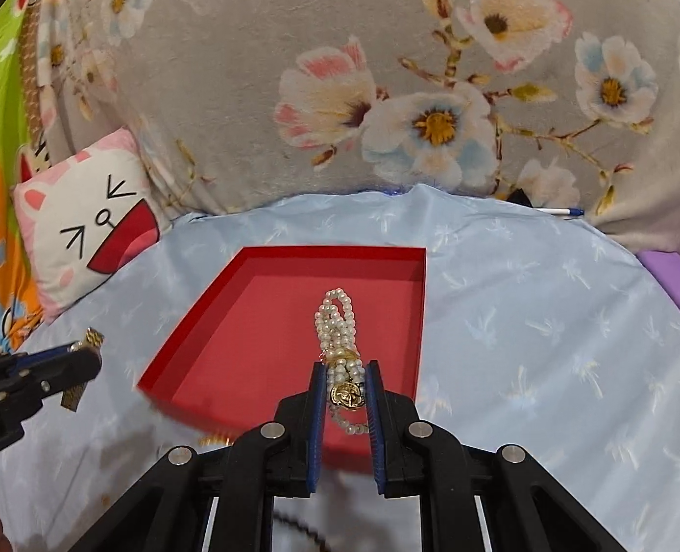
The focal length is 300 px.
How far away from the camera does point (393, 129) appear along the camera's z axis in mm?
438

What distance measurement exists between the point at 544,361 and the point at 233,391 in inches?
12.09

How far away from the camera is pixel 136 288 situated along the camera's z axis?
454mm

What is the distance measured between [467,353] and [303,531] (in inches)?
8.50

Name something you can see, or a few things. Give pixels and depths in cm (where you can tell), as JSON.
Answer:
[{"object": "watch", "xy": [93, 336], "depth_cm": 13.0}, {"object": "pearl bracelet", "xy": [338, 321]}, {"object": "red box", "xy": [257, 341], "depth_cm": 32.0}]

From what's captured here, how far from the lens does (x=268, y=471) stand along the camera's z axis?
0.205ft

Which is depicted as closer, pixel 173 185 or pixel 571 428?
pixel 571 428

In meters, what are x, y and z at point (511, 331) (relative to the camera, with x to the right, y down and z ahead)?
(0.181, 0.056, 0.280)

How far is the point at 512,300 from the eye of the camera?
0.308 metres

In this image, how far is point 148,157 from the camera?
0.577 meters

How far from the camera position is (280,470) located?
6.3 cm

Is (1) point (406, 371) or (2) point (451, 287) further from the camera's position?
(2) point (451, 287)

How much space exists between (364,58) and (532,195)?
358 millimetres

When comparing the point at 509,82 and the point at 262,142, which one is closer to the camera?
the point at 509,82

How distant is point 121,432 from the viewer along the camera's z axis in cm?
22.7

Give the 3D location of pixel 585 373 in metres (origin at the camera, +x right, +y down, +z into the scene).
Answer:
(0.245, 0.092, 0.217)

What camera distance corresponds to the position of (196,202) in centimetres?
62.5

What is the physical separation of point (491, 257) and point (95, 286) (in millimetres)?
717
